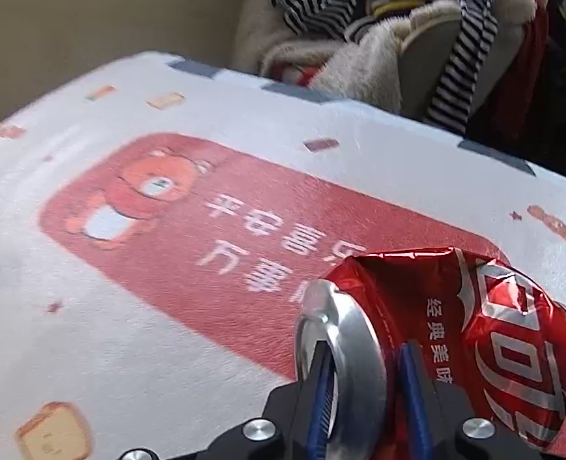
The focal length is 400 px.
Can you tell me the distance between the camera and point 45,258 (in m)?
0.244

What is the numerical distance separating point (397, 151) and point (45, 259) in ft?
1.029

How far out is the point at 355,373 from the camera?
0.092 meters

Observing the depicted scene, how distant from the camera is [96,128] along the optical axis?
39.9cm

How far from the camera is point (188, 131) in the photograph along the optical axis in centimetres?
38.7

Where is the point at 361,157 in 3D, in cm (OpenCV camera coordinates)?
(7.0, -6.6, 35.5)

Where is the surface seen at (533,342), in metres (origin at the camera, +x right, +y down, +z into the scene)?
(0.073, 0.033, 0.098)

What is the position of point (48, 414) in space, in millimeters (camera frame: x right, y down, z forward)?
(-122, 85, 159)

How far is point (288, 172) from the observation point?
1.076ft

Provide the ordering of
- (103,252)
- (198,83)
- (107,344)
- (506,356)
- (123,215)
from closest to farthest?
(506,356) < (107,344) < (103,252) < (123,215) < (198,83)

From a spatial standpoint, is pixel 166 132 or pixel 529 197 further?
pixel 166 132

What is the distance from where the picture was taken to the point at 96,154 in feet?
1.157

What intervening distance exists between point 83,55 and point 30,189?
821 millimetres

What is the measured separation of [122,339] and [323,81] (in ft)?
1.852

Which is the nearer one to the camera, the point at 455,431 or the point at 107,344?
the point at 455,431

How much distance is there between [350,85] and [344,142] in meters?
0.253

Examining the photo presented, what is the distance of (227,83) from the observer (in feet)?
1.651

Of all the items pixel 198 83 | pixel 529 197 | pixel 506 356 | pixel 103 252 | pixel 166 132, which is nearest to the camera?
pixel 506 356

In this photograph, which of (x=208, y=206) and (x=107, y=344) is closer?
(x=107, y=344)

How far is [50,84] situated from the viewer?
3.075 ft

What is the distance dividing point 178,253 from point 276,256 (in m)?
0.063

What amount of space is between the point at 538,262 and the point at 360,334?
222 millimetres

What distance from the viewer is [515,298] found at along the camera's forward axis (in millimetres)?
109
